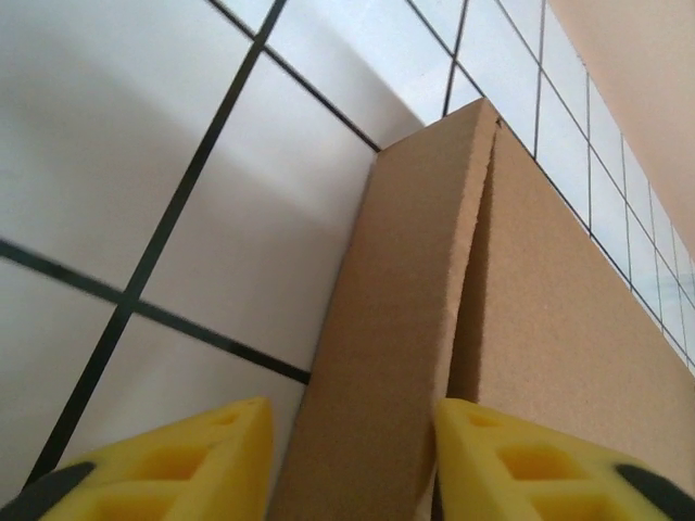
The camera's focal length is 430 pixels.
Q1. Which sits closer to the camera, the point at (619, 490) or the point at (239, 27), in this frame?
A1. The point at (619, 490) is nearer.

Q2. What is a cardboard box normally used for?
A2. It is normally used for packing, storing or shipping things.

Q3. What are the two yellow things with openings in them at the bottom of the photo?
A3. The gripper's fingers

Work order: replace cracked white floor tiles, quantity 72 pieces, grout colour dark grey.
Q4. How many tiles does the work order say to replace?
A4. 72 pieces

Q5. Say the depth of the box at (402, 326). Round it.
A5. Somewhere near 0.12 m.

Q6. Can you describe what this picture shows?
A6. A brown cardboard box sits on a white tiled surface with dark grout lines, with yellow gripper fingers reaching in from the bottom edge.

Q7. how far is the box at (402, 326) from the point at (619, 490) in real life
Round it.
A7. Roughly 0.06 m in a straight line.

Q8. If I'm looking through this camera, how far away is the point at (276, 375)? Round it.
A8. I'd estimate 0.13 m.

